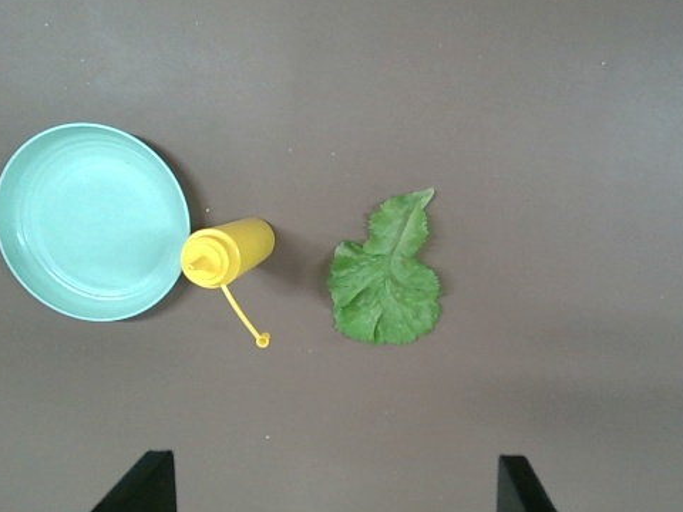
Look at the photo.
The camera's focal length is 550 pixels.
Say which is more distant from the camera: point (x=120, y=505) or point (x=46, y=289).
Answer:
point (x=46, y=289)
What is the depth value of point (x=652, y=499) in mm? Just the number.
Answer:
582
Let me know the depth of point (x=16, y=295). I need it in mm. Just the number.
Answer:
612
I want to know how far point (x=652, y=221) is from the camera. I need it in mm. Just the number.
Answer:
535
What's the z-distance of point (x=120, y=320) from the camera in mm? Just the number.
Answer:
606
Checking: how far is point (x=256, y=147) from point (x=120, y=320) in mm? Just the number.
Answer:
240
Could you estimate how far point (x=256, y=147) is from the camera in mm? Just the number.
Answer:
562
